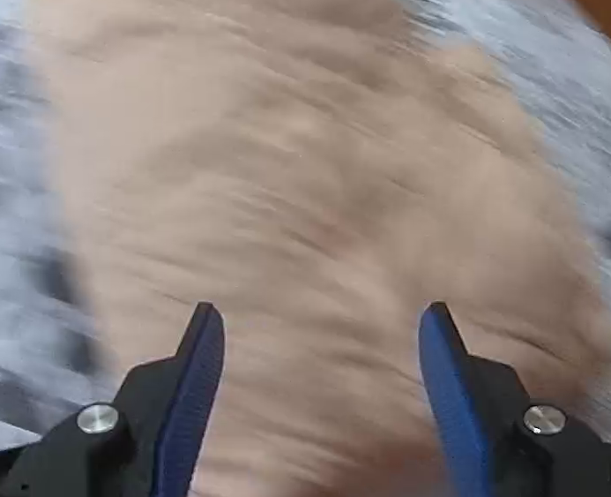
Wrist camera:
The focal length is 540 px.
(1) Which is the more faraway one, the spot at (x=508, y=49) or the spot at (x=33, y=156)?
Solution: The more distant is the spot at (x=508, y=49).
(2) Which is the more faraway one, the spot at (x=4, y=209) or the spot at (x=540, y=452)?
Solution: The more distant is the spot at (x=4, y=209).
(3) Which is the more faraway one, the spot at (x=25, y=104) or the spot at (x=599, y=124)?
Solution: The more distant is the spot at (x=599, y=124).
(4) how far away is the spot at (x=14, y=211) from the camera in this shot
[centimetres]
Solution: 20.4 cm.
